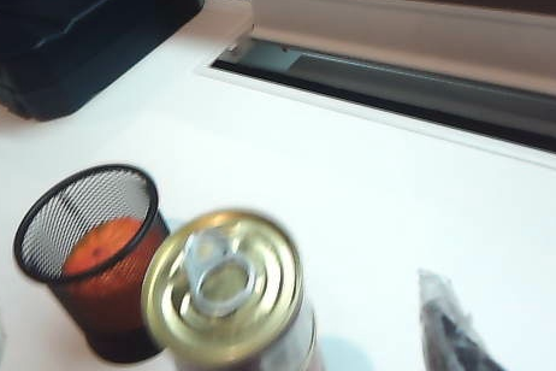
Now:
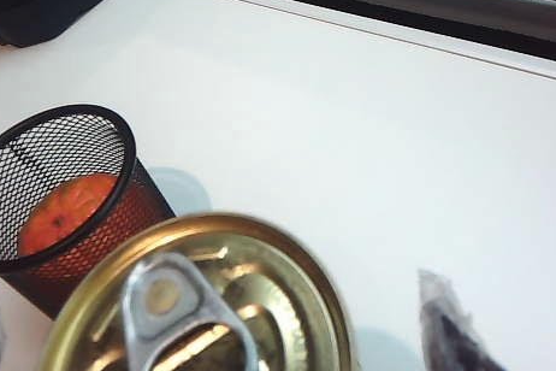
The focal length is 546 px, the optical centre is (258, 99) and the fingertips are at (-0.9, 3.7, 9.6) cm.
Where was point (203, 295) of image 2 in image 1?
[227, 248]
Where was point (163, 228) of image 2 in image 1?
[204, 217]
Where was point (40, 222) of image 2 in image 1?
[81, 253]
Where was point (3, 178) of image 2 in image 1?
[53, 220]
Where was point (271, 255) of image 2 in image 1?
[264, 231]
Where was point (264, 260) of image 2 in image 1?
[260, 234]
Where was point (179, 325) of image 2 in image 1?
[215, 261]
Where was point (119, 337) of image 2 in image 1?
[183, 271]
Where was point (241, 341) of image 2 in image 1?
[247, 268]
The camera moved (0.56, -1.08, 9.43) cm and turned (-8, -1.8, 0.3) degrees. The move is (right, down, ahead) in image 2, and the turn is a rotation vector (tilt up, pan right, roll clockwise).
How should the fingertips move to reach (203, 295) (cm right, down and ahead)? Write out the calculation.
Same point in image 1: (227, 248)
Lens distortion: small
Without the rotation = (227, 248) rotated by (8, 1.8, -0.3) degrees = (245, 169)
Disparity in y = 169 - 295 = -126 px
Pixels from centre = 169 - 99 = 70 px
Depth = (focal length × move down - pixels from centre × move ahead) / disparity = (546 × (-1.08) - 70 × 9.43) / (-126) = (-589.68 - 660.1) / (-126) = -1249.78 / (-126) = 9.9 cm
Right of the camera = (x - centre x) × depth / focal length = (203 - 258) × 9.9 / 546 = -1.0 cm
Down from the camera = (y - centre y) × depth / focal length = (295 - 99) × 9.9 / 546 = 3.6 cm
Offset = (right, down, depth) - fingertips = (-1.0, 3.6, 9.9) - (-0.9, 3.7, 9.6) = (-0.1, -0.1, 0.3) cm
Between the fingers? yes
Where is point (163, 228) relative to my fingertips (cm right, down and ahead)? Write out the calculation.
Same point in image 1: (204, 217)
Lens distortion: small
Without the rotation = (204, 217) rotated by (8, 1.8, -0.3) degrees = (223, 139)
Disparity in y = 139 - 228 = -89 px
Pixels from centre = 139 - 99 = 40 px
Depth = (focal length × move down - pixels from centre × move ahead) / disparity = (546 × (-1.08) - 40 × 9.43) / (-89) = (-589.68 - 377.2) / (-89) = -966.88 / (-89) = 10.9 cm
Right of the camera = (x - centre x) × depth / focal length = (163 - 258) × 10.9 / 546 = -1.9 cm
Down from the camera = (y - centre y) × depth / focal length = (228 - 99) × 10.9 / 546 = 2.6 cm
Offset = (right, down, depth) - fingertips = (-1.9, 2.6, 10.9) - (-0.9, 3.7, 9.6) = (-1.0, -1.1, 1.3) cm
Between the fingers? no
